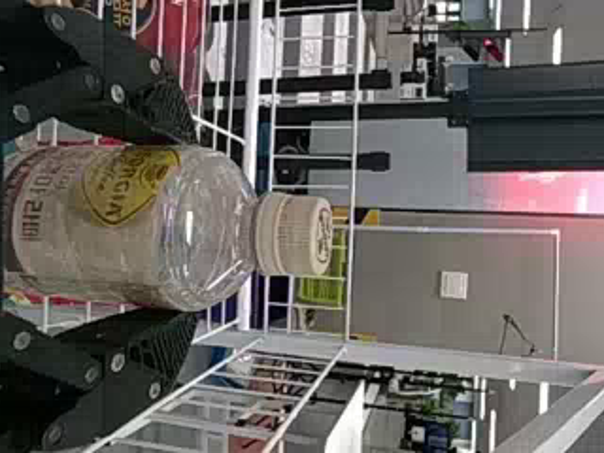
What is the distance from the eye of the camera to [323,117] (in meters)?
1.342

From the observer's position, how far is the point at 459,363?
32.0 cm

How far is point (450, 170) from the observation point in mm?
1913

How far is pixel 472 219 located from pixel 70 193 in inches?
76.46

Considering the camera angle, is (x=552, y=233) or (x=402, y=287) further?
(x=402, y=287)

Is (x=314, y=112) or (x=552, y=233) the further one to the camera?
(x=552, y=233)

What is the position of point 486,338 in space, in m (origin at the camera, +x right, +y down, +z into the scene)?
(0.850, 0.519, 1.808)

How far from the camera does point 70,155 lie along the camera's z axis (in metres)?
0.172

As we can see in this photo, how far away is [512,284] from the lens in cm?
177.3

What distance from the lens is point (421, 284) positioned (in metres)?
1.918

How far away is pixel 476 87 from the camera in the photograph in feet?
3.953

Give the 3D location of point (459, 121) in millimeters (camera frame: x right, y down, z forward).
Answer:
(476, -316, 1189)

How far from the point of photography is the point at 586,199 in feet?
5.649

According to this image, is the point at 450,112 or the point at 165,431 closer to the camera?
the point at 450,112

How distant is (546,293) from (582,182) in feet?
1.752

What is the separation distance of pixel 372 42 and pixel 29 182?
21.304ft

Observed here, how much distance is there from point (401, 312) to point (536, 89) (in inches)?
46.17

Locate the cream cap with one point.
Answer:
(293,234)
